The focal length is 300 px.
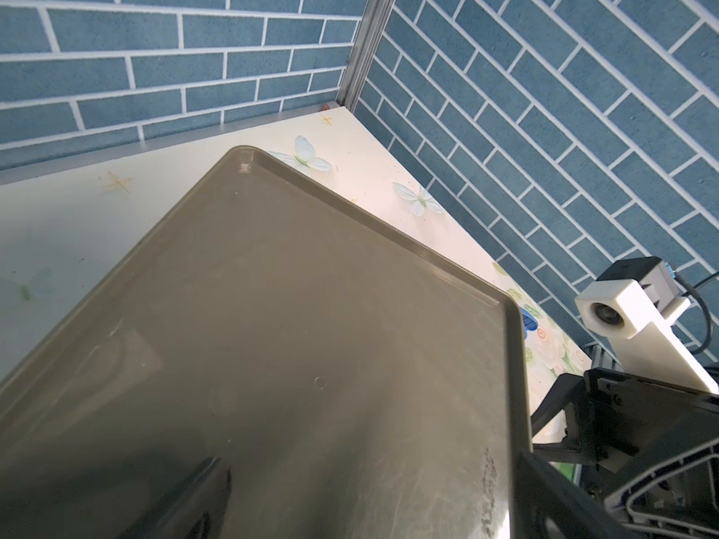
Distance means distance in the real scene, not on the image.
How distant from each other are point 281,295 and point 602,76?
0.55 meters

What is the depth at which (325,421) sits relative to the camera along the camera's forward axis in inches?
4.71

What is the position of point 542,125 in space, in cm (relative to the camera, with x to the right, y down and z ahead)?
(30.1, -21.9, 49.7)

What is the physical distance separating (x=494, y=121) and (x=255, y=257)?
54.1 centimetres

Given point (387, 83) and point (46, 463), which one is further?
point (387, 83)

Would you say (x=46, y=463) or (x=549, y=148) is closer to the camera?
(x=46, y=463)

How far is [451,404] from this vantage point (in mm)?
145

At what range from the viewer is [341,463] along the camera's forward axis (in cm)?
11.4

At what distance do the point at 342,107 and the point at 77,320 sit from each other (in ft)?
2.09

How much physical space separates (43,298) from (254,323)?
28.2 centimetres

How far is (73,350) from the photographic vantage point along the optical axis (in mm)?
100

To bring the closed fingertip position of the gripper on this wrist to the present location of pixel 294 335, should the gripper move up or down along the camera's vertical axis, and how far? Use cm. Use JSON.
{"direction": "up", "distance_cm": 2.8}

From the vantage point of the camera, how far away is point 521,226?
58.6 centimetres

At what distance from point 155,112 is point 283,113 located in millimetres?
215

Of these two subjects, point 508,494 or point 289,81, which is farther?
point 289,81

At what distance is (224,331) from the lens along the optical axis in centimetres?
12.3

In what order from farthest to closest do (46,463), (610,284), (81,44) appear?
(81,44) > (610,284) > (46,463)

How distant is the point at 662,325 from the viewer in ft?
0.56

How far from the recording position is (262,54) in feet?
1.54

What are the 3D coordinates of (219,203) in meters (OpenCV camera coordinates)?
(-0.069, -0.030, 0.155)

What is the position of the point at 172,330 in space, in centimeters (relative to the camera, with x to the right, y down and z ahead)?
(-7.1, 2.2, 11.6)

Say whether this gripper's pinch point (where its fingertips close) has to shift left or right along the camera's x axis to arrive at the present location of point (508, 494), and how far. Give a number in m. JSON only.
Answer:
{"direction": "right", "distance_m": 0.067}

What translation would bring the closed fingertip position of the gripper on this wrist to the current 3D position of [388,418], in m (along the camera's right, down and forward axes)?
(0.009, 0.006, 0.038)

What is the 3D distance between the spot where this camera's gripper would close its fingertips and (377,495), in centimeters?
3.4

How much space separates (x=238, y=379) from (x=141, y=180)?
0.36 meters

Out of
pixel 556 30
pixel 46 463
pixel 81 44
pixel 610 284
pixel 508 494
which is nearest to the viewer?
pixel 46 463

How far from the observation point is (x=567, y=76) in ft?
1.49
